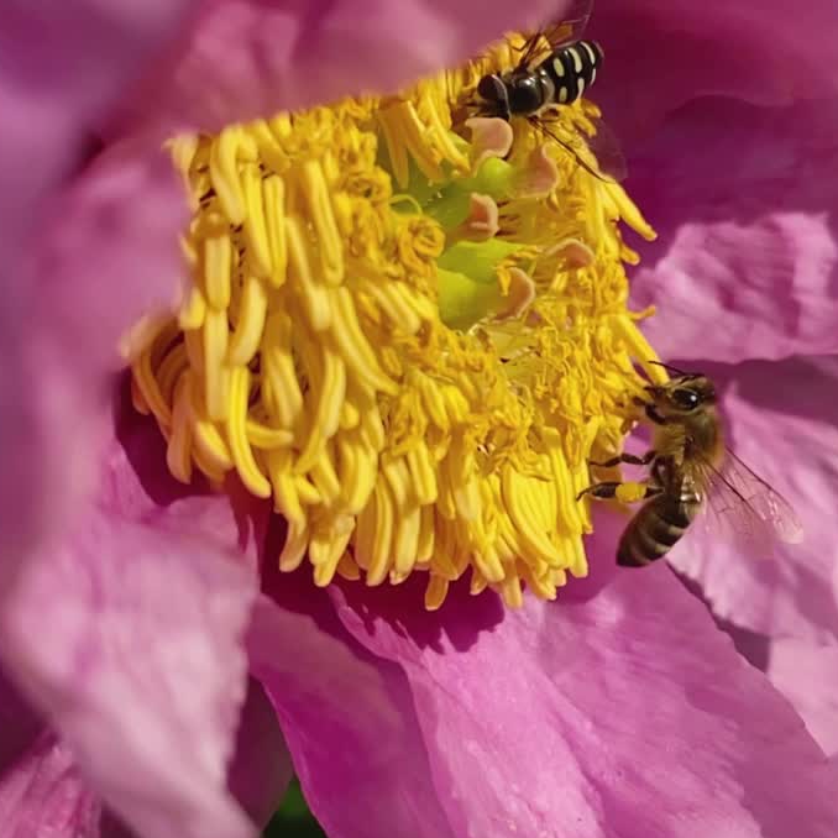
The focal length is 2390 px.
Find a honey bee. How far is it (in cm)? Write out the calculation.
Pixel: (695, 478)
Opposite edges: (647, 387), (749, 553)
Span in pixels = sqrt((749 - 647)^2 + (553 - 387)^2) = 195 px
Actual span: about 1.3 cm
Depth = focal length * actual span / span in pixels = 2390 * 1.3 / 195 = 15.9 cm
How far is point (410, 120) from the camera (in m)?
0.134
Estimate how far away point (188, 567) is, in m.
0.114
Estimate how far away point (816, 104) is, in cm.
14.9
